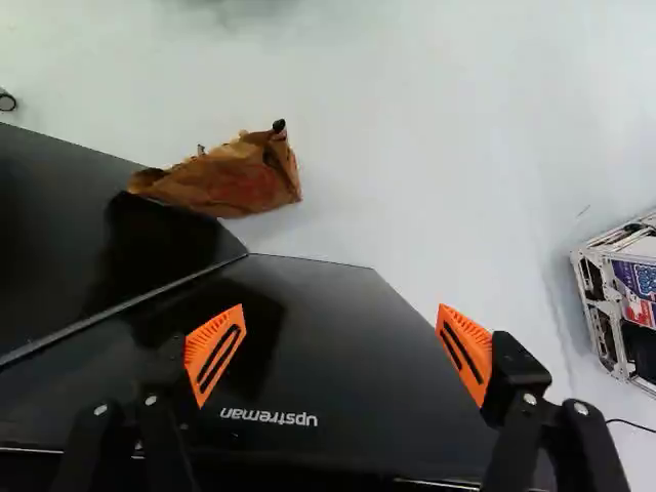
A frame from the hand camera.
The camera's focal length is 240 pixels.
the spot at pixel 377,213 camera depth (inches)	35.9
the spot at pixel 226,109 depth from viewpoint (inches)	32.1
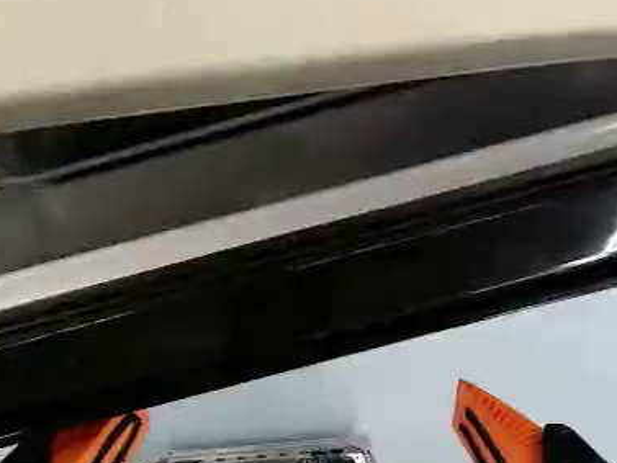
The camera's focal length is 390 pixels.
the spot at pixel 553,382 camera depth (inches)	38.7
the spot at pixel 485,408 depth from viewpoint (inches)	5.7
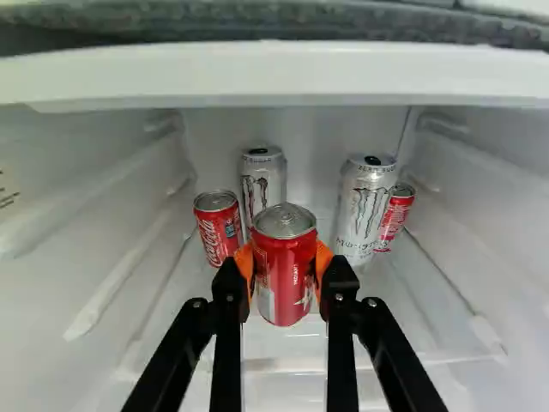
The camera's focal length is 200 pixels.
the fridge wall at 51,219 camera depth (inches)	5.3
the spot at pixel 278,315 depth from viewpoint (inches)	7.2
